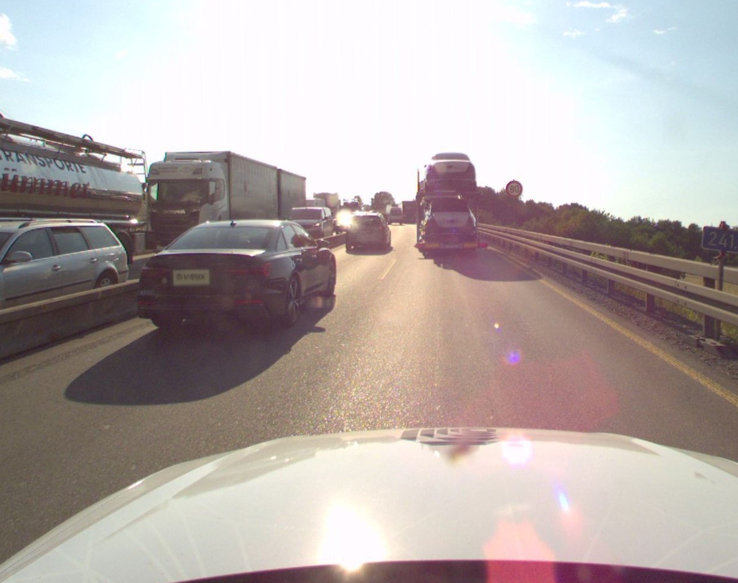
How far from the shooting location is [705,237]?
6.07 metres

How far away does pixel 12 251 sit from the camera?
8.27m

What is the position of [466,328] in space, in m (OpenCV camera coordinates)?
(1.32, 0.47, 7.62)

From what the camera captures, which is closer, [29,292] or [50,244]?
[29,292]

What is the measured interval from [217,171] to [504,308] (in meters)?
16.4

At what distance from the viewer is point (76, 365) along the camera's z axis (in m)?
6.52

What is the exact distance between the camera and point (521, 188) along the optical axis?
2415 cm

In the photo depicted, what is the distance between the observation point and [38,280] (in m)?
8.53

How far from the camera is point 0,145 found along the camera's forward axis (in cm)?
1312

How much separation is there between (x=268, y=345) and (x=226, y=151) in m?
18.2

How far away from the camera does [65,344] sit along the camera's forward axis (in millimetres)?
7658

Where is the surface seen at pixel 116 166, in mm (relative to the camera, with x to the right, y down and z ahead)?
(-7144, -3643, 17592)

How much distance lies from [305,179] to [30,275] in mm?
31832

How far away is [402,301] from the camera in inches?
408

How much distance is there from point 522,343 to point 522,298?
143 inches

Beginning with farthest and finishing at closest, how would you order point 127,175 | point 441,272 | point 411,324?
point 127,175, point 441,272, point 411,324

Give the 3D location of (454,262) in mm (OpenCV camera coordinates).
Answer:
(2765, -898, 18019)

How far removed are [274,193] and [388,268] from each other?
607 inches

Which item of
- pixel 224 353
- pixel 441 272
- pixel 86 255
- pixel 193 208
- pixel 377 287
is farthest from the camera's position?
pixel 193 208

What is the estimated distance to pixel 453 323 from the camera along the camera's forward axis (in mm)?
8169

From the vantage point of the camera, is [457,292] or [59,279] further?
[457,292]

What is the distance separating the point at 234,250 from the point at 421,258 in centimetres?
1388

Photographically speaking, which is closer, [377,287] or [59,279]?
[59,279]
